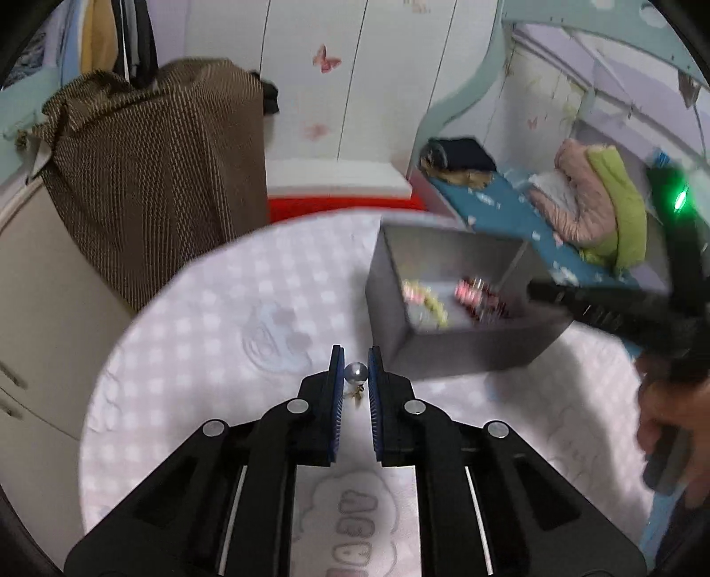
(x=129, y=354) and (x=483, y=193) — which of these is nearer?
(x=129, y=354)

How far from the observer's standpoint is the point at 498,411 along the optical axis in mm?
164

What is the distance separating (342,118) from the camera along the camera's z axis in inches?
42.25

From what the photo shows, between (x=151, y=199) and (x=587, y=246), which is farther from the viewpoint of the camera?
(x=587, y=246)

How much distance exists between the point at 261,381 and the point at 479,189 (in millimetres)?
1264

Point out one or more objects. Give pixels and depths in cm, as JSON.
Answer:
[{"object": "grey pearl earring", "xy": [356, 372], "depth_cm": 11.8}, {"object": "round table", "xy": [200, 337], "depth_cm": 17.3}]

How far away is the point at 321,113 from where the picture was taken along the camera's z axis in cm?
103.8

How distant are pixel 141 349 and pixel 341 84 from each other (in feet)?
4.00

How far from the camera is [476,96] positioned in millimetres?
1030

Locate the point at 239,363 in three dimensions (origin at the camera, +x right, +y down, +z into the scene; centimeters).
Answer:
(-7.8, 5.2, 16.6)

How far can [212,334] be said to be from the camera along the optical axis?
17.7cm

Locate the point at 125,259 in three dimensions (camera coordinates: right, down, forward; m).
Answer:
(-0.600, -0.069, 0.520)

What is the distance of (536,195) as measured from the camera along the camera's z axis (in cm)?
111.0

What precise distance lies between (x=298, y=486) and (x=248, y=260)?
18.7cm

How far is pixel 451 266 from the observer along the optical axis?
0.23 metres

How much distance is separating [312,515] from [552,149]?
207.1cm

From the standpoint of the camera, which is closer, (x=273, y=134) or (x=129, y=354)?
(x=129, y=354)

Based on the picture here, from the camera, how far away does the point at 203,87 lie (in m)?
0.35
